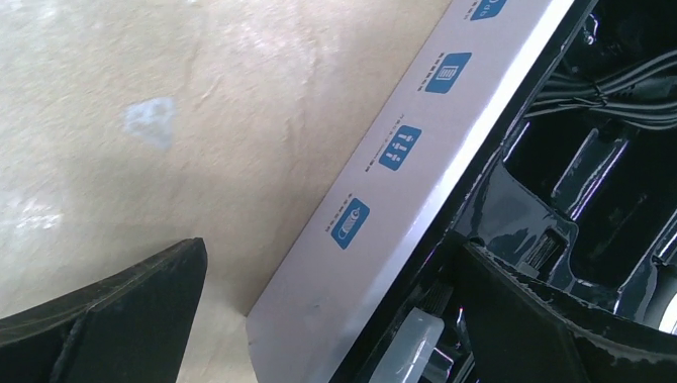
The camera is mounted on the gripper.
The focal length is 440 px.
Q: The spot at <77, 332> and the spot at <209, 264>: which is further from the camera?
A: the spot at <209, 264>
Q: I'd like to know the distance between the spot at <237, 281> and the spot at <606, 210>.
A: 15.0 centimetres
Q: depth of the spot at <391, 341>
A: 13.5 centimetres
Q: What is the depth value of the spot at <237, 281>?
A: 17.0 centimetres
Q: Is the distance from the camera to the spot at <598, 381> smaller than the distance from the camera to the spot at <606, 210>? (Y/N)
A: Y
